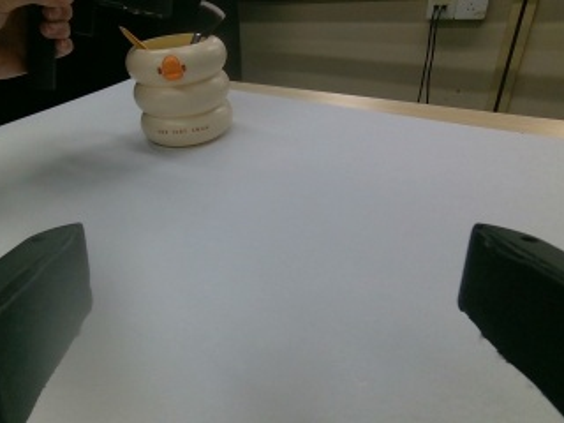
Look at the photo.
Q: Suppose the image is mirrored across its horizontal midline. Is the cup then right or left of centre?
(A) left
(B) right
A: A
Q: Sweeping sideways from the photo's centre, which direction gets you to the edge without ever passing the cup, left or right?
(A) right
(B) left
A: A
